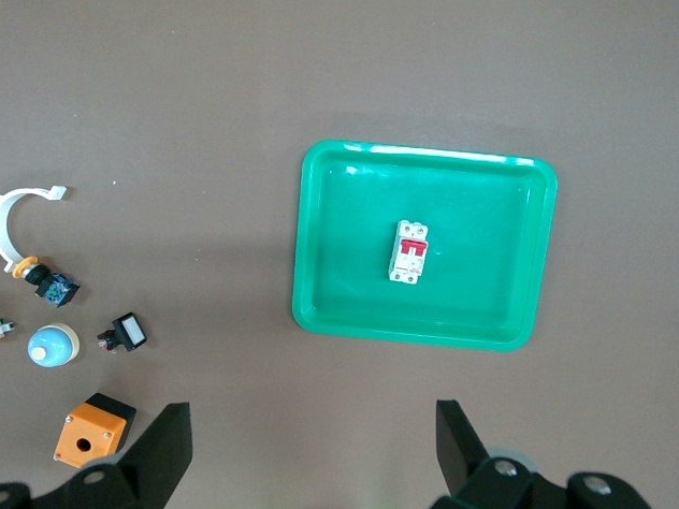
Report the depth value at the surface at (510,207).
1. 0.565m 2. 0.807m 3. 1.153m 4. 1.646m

1.

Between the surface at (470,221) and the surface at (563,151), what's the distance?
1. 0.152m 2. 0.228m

1.

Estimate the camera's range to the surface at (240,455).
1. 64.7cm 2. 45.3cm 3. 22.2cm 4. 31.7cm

1.

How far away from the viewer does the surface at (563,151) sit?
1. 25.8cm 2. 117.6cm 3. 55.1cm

3.

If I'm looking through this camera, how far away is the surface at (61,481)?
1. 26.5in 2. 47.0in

1.

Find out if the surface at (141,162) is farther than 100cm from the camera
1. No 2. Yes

1.

